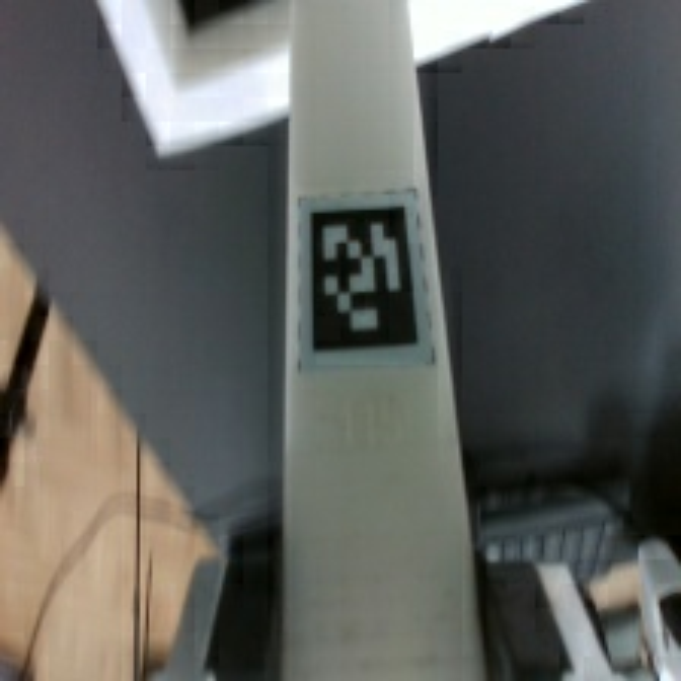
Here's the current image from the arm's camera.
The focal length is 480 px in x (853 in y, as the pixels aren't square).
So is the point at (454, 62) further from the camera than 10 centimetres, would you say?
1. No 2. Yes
2
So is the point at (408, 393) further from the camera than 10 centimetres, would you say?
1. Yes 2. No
2
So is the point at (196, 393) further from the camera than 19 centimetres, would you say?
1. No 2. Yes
2
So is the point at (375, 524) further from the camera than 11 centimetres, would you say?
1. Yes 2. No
2
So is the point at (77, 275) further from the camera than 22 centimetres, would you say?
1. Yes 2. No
1
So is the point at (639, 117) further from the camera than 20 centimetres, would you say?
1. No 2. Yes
2
